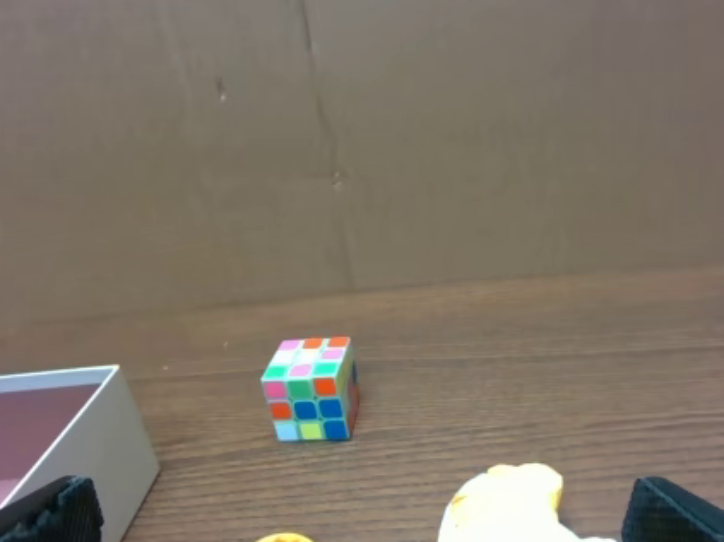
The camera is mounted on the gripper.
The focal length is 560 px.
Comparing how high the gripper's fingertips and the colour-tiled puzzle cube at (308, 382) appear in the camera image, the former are lower.
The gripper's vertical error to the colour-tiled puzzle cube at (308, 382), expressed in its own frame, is 13.8 cm down.
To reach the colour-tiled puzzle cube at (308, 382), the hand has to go left.
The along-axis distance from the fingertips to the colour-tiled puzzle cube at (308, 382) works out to 25.7 cm.
